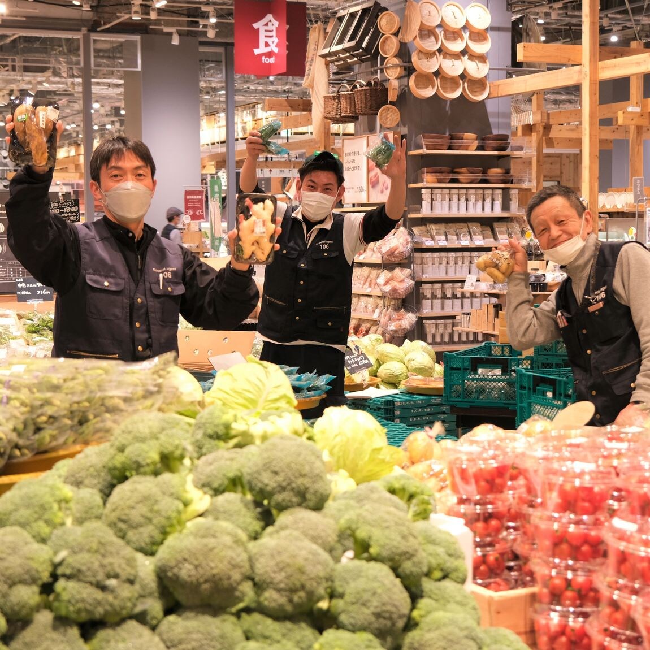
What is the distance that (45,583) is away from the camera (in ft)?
3.99

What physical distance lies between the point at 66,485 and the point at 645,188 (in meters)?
9.16

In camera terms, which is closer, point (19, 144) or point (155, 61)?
point (19, 144)

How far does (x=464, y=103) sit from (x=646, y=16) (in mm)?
9083

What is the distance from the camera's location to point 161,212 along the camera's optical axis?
1564 cm

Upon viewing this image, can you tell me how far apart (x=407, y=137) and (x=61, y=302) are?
22.9 feet

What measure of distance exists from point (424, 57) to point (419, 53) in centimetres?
7

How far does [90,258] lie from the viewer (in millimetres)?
2986

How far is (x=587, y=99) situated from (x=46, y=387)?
5811 millimetres

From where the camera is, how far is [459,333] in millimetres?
9695

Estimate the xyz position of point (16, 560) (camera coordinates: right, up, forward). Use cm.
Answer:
(-41, -31, 117)

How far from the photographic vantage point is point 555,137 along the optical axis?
11414 mm

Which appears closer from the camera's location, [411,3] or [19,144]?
[19,144]

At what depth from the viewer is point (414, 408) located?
5027mm

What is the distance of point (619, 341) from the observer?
347 centimetres

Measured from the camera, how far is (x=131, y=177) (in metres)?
2.98

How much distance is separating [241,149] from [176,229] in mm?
9230

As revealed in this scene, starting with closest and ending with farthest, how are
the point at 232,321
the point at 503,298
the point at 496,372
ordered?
the point at 232,321 < the point at 496,372 < the point at 503,298

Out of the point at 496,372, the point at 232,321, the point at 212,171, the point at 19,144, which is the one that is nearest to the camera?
the point at 19,144

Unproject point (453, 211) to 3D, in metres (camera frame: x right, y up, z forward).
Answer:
(1.36, 1.20, 9.34)

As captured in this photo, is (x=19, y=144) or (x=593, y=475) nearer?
(x=593, y=475)

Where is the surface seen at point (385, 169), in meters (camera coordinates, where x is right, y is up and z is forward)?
(0.28, 0.72, 4.12)

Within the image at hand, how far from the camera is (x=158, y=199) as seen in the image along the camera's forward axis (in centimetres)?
1558
